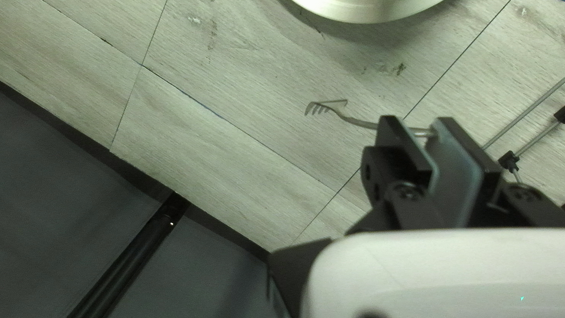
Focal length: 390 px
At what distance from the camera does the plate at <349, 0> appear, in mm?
Around 400 mm.

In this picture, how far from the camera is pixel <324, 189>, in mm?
527 mm or so.

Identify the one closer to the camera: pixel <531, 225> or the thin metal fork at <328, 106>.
Pixel <531, 225> is nearer.

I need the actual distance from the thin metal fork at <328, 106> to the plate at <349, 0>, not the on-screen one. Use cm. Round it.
It's about 12 cm.

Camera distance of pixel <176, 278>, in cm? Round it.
It's 57 cm away.

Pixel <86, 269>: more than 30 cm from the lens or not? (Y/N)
Y

